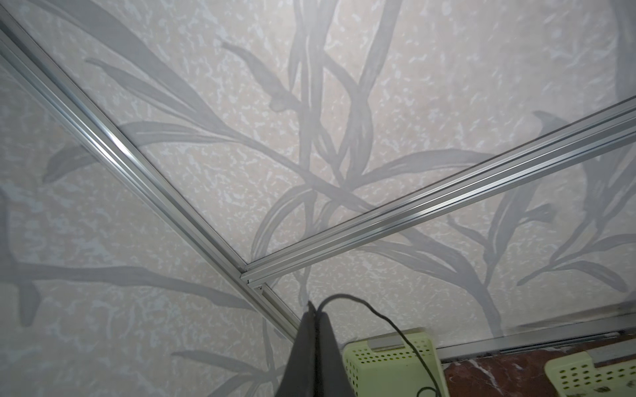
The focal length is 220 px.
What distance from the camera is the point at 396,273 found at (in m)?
0.43

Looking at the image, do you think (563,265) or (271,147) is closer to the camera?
(271,147)

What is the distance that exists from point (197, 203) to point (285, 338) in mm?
339

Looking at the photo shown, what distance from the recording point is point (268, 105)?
296mm

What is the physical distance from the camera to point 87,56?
285mm

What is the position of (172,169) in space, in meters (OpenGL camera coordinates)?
(-0.231, 0.041, -0.356)

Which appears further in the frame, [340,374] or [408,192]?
[408,192]

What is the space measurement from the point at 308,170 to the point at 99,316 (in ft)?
1.01

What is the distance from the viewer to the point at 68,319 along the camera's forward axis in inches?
9.51

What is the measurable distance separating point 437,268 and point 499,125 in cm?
24.7

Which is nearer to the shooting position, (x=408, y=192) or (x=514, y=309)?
(x=408, y=192)

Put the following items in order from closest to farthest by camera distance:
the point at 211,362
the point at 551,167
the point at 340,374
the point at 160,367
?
the point at 340,374 → the point at 551,167 → the point at 160,367 → the point at 211,362

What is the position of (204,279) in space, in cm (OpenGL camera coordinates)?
(-19.7, -13.5, -39.1)

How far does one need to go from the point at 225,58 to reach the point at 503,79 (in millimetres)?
332

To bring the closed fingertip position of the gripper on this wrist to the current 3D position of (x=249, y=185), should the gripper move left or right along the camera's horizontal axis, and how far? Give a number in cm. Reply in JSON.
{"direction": "left", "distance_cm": 10.8}

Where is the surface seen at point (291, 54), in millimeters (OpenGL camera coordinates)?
(-30, 160, -266)

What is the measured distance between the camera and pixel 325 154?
325 mm

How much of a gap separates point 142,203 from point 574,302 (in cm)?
77.9

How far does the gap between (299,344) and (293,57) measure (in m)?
0.28

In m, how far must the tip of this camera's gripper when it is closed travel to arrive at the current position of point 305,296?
0.42

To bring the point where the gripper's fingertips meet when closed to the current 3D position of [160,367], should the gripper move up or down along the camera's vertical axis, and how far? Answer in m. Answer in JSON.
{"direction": "down", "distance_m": 0.159}

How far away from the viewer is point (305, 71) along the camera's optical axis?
0.27 meters

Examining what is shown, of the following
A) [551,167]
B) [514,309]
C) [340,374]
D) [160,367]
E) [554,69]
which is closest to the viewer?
[340,374]

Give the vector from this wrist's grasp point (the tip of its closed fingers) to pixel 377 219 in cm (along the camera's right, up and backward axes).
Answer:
(9.4, 1.9, -25.0)

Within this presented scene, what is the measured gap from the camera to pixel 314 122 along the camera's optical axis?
0.30 m

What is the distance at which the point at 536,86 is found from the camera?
0.26 metres

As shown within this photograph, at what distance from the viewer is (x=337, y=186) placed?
13.70 inches
